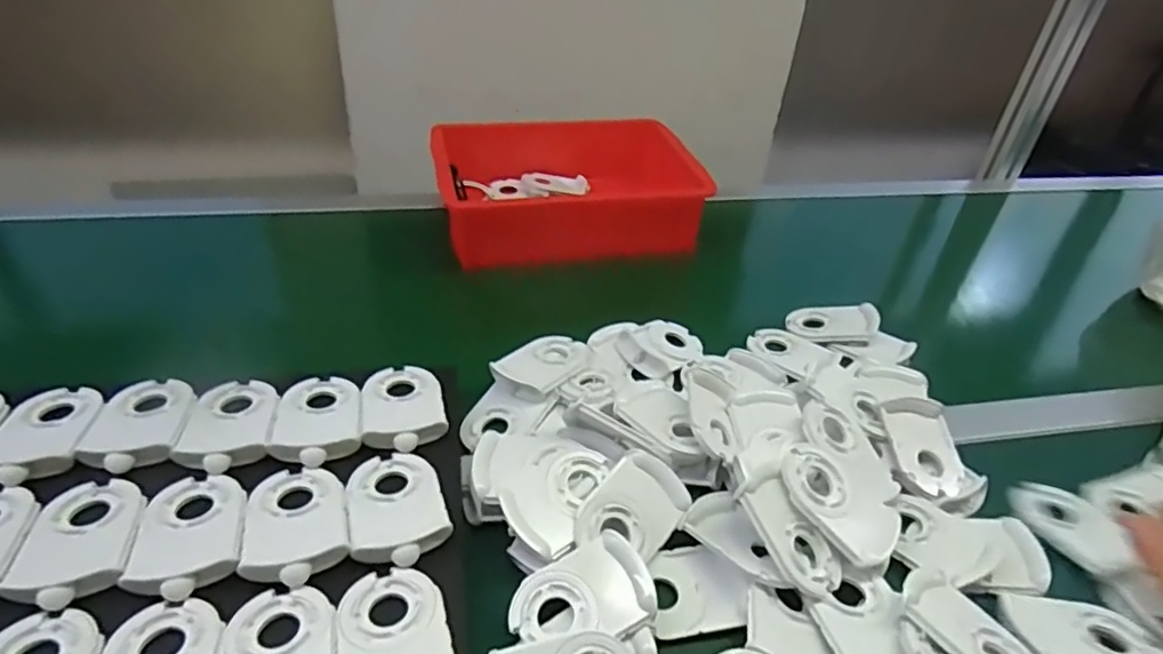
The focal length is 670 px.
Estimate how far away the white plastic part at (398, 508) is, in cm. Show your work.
Endpoints: (398, 453), (398, 564)
Actual size ≈ 6.9 cm
Size in the image = 564 - 453 = 111 px
Distance from the camera = focal length × actual size / size in the image = 670 × 6.9 / 111 = 41.6 cm
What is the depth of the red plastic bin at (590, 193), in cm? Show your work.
Endpoints: (439, 193), (716, 186)
Actual size ≈ 33.0 cm
Size in the image = √((716 - 439)² + (193 - 186)²) = 277 px
Distance from the camera = focal length × actual size / size in the image = 670 × 33.0 / 277 = 79.8 cm
